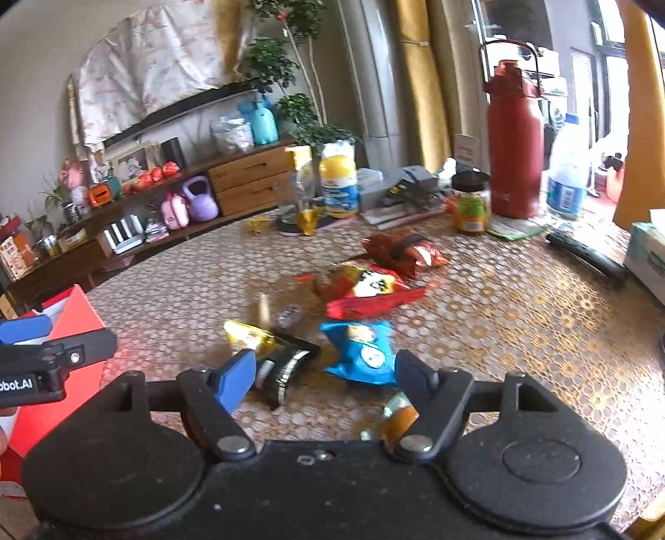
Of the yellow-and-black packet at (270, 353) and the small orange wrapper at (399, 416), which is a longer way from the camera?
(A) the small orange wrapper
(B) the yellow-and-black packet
(B)
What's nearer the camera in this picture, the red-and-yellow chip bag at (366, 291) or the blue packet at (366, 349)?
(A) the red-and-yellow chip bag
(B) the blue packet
(B)
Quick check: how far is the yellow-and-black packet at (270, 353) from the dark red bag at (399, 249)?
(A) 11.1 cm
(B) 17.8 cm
(B)
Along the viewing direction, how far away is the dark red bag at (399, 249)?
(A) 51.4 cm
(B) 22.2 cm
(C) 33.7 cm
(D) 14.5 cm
(C)
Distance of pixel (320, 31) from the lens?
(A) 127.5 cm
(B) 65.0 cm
(A)
